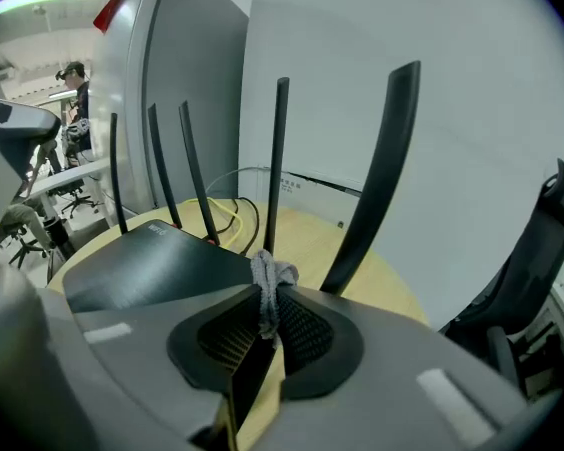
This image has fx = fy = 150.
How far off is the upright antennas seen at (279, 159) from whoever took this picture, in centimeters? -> about 11.7 centimeters
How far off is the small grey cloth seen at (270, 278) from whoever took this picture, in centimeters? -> about 10.8 centimeters
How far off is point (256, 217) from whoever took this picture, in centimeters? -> about 31.5 centimeters
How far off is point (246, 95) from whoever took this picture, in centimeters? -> about 33.8 centimeters
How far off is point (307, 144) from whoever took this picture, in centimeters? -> about 33.1 centimeters
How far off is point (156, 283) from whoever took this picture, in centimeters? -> about 11.2 centimeters
